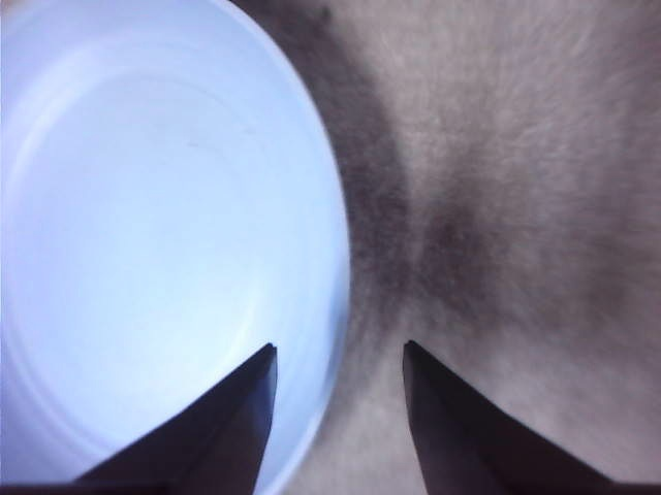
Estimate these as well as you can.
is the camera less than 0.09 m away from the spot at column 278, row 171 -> nope
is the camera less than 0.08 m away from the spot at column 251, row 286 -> nope
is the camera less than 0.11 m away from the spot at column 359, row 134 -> nope
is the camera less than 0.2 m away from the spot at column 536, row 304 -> yep
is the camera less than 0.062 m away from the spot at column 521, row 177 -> nope
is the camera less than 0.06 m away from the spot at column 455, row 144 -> nope
